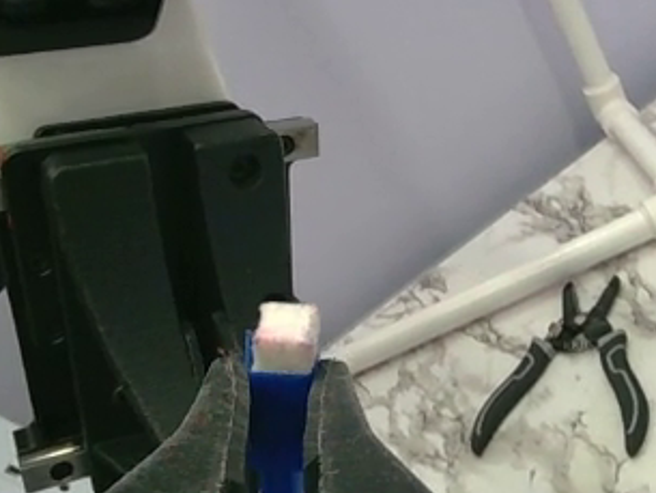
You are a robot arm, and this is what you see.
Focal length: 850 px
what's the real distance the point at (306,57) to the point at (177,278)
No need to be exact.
around 560 millimeters
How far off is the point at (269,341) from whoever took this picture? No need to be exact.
around 132 millimeters
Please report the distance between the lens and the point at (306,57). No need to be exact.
around 724 millimeters
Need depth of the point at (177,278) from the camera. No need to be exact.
around 190 millimeters
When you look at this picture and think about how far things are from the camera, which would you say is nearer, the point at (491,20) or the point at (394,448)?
the point at (394,448)
